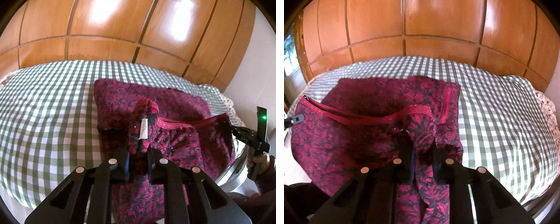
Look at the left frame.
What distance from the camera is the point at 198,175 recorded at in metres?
0.058

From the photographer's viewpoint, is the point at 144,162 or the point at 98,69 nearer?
the point at 144,162

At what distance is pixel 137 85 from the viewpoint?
298 millimetres

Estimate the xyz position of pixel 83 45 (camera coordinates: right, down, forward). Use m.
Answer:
(-0.287, -0.368, 0.408)

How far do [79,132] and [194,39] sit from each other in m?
0.805

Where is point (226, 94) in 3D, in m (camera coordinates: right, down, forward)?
(1.140, -0.279, 1.011)

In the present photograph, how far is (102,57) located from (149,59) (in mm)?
281

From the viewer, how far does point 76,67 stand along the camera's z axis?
381mm

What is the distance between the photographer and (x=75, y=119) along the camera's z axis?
0.722ft

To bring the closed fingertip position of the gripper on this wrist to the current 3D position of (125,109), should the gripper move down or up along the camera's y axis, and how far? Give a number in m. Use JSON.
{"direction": "up", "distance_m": 0.047}

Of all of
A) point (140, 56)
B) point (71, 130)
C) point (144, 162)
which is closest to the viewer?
point (144, 162)

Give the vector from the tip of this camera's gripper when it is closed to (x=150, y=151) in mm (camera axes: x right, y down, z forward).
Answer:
(11, -2, -36)

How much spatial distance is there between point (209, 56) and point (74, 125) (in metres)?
0.969

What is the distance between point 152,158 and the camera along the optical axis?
83 millimetres

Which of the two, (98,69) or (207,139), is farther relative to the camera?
(98,69)

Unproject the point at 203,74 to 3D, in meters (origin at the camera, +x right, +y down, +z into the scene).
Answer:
(0.573, -0.364, 0.757)

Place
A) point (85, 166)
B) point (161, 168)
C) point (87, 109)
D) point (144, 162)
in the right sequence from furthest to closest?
point (87, 109)
point (85, 166)
point (144, 162)
point (161, 168)

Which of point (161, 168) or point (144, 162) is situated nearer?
point (161, 168)

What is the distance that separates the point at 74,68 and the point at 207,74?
1.011 meters

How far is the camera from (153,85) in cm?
46.4

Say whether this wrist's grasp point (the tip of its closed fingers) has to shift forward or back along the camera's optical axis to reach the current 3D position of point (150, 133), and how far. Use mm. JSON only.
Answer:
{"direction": "back", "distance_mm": 25}

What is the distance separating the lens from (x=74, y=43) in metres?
0.384

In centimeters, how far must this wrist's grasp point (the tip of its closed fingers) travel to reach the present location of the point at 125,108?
10.2

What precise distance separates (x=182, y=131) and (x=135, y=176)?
0.153 m

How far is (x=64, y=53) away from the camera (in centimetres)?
39.3

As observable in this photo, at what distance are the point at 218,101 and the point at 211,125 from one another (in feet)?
2.391

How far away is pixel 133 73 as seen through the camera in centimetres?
47.7
